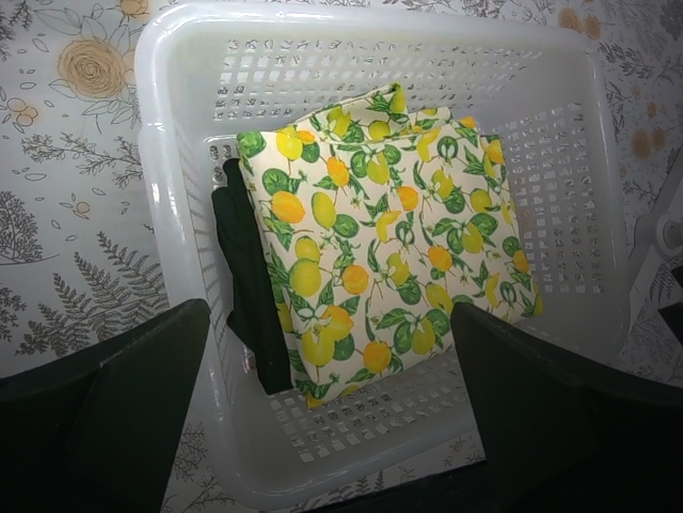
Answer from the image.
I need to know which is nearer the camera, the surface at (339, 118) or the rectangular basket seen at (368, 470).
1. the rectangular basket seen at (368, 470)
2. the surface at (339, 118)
1

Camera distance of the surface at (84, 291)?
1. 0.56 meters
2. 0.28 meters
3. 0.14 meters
2

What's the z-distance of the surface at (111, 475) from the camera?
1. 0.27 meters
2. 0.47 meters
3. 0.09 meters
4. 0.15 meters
3

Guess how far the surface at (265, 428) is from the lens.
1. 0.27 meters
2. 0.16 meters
1

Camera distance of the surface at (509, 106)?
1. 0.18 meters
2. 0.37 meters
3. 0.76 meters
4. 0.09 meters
2

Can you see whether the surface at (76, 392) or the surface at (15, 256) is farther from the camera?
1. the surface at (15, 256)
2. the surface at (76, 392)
1

